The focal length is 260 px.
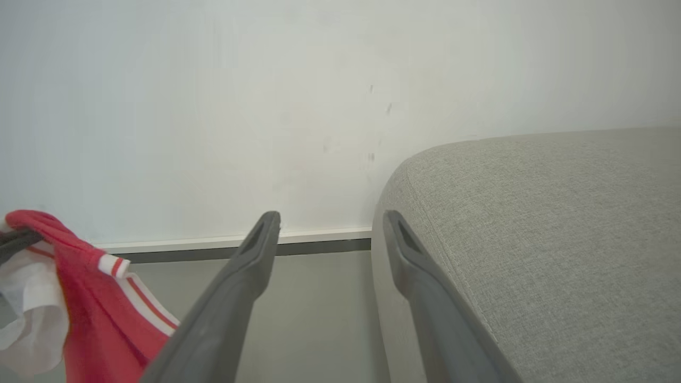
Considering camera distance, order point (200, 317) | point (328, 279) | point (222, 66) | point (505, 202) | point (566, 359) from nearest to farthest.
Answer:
point (200, 317) < point (566, 359) < point (505, 202) < point (222, 66) < point (328, 279)

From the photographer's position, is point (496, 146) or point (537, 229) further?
point (496, 146)

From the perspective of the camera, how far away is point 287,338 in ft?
1.57

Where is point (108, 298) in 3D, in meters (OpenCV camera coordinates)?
(-0.176, 0.065, 0.186)

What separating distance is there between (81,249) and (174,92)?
1.136ft

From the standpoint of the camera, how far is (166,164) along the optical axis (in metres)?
0.49

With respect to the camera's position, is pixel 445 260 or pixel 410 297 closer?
pixel 410 297

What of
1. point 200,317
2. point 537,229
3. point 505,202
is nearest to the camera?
point 200,317

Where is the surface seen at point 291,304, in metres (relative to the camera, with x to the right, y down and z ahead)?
(-0.102, 0.192, 0.532)

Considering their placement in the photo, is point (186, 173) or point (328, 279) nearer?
point (186, 173)

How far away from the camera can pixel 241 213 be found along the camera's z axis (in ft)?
1.82

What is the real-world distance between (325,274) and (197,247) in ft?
1.00

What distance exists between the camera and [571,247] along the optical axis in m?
0.17

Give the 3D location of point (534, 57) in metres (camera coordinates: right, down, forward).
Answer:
(0.309, -0.248, 0.392)

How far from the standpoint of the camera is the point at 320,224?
57.7cm

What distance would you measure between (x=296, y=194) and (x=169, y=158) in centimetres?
24.7

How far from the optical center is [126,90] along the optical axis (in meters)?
0.41

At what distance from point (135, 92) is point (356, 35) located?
37.2 centimetres

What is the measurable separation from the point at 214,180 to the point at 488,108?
20.72 inches

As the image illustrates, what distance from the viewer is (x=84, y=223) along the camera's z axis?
0.56 m

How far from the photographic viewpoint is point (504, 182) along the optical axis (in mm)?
234

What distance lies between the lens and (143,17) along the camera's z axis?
353 mm

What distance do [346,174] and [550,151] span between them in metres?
0.32
